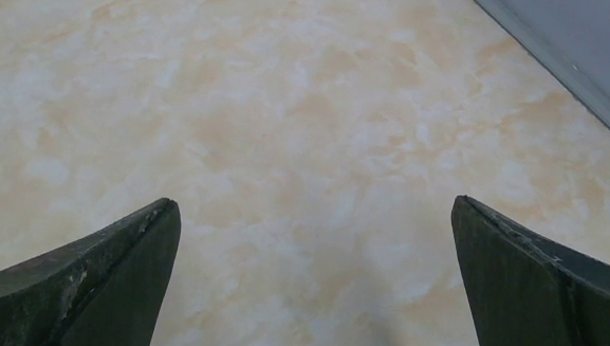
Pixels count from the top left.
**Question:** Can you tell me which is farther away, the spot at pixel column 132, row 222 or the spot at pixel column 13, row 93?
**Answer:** the spot at pixel column 13, row 93

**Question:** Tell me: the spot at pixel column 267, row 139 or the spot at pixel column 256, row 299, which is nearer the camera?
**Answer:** the spot at pixel column 256, row 299

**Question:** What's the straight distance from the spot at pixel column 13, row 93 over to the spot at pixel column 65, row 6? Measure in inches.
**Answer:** 3.1 inches

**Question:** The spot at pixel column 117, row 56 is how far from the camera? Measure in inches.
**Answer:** 11.7 inches

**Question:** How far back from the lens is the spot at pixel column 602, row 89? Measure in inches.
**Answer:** 11.3 inches

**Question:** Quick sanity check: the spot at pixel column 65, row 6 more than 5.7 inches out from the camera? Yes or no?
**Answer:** yes

